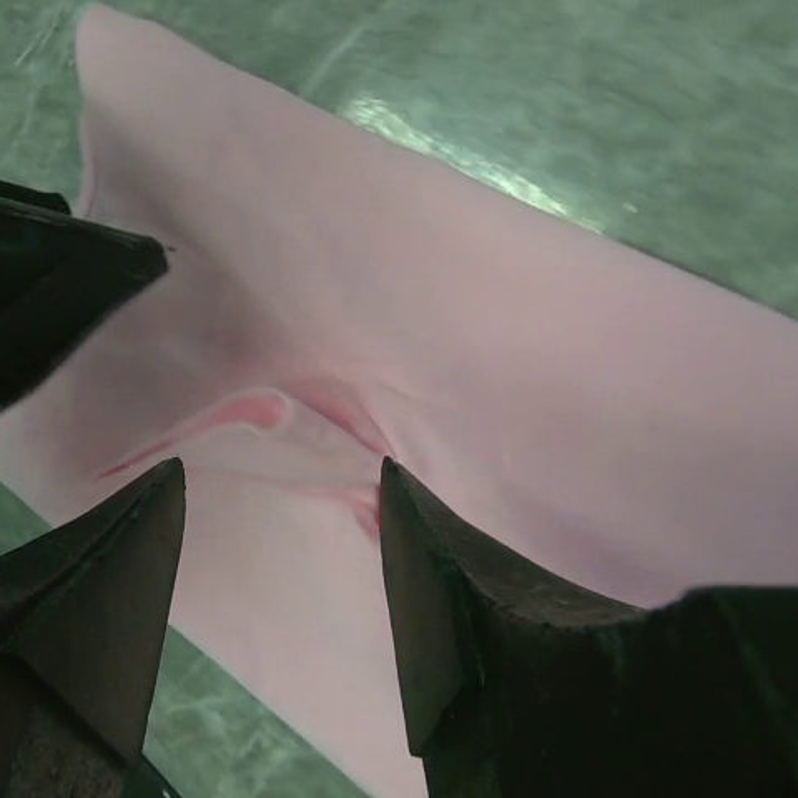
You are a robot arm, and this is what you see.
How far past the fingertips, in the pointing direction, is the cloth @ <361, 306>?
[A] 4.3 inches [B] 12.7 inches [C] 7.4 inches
A
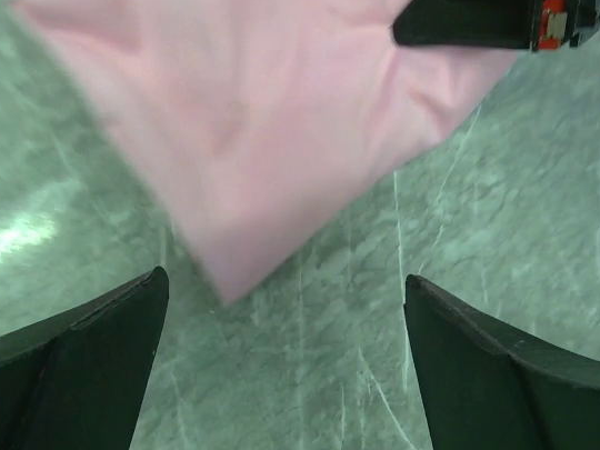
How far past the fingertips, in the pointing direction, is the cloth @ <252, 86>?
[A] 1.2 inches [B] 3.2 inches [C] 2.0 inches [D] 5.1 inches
D
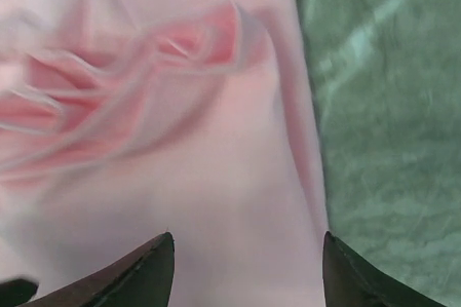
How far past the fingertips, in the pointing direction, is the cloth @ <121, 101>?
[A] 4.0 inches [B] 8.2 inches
A
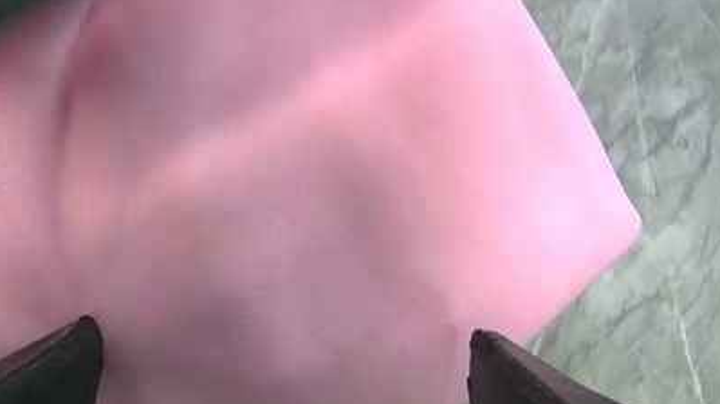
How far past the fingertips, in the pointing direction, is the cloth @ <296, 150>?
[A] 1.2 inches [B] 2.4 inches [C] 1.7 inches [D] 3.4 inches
C
